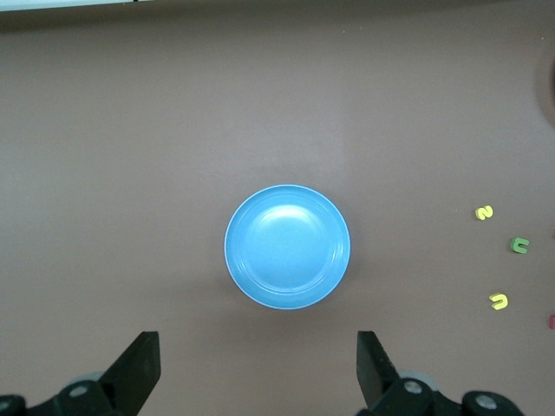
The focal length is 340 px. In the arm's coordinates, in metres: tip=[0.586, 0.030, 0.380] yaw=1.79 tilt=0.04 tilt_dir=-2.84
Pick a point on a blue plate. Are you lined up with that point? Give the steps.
Blue plate: at (288, 242)
Where the gripper would land: (275, 239)
Offset right in the picture ~ 0.021 m
Offset up in the picture ~ -0.005 m
Picture right, in the arm's axes = (cos(yaw), sin(yaw)) = (cos(1.79), sin(1.79)) = (-0.217, 0.976)
Picture up, in the arm's axes = (-sin(yaw), cos(yaw)) = (-0.976, -0.217)
Move = offset right * picture right + offset up * picture up = 0.021 * (-0.217, 0.976) + (-0.005) * (-0.976, -0.217) = (0.000, 0.022) m
New position = tip + move = (0.586, 0.030) + (0.000, 0.022) = (0.586, 0.052) m
Length of the move = sqrt(0.000**2 + 0.022**2) = 0.022 m
Lined up (within 0.02 m)? 0.022 >= 0.02, so no
